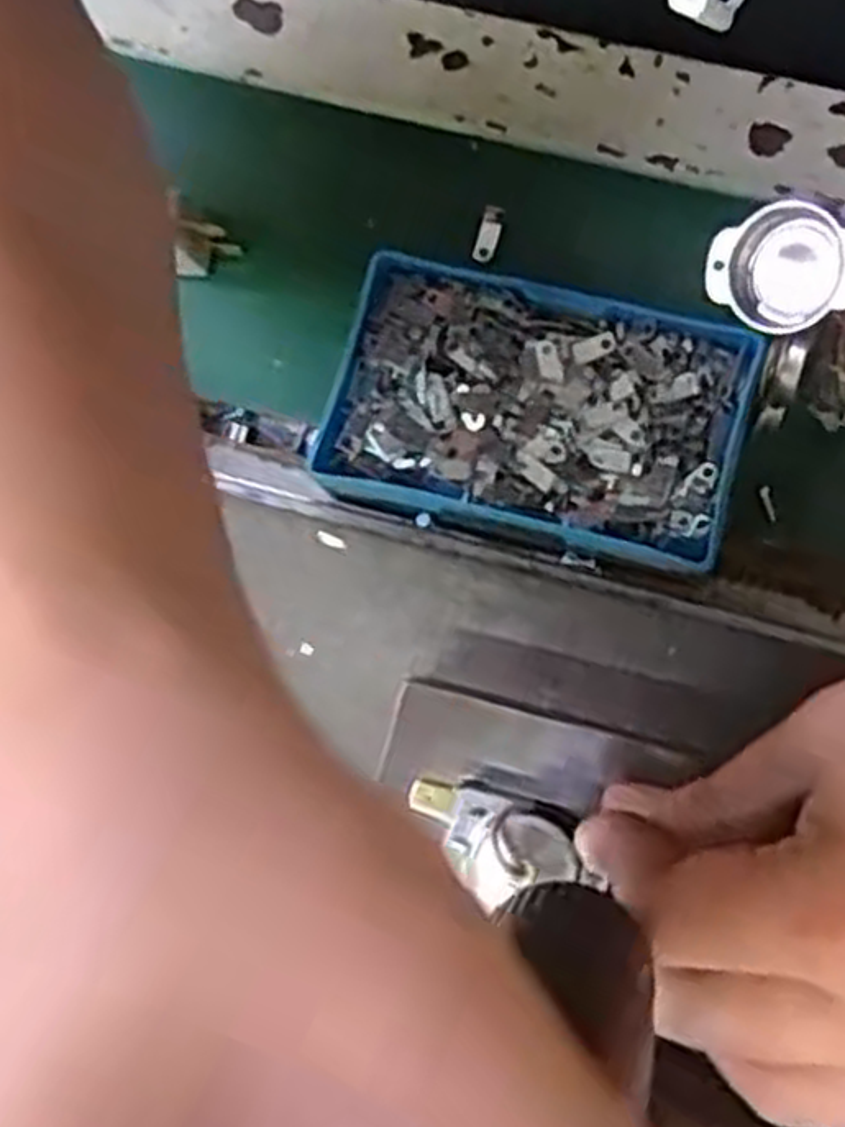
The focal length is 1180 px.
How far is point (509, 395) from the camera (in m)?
0.326
